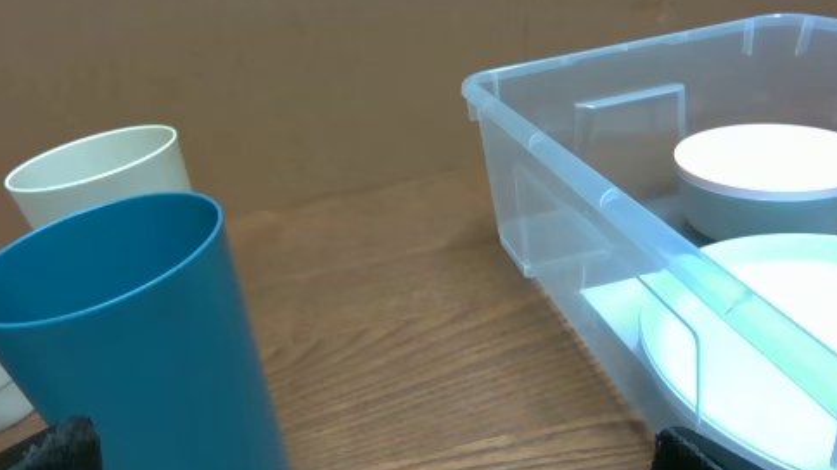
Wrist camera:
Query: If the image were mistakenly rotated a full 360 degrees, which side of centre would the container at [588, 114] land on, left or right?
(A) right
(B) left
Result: A
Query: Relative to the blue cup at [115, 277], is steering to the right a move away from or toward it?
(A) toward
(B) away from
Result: B
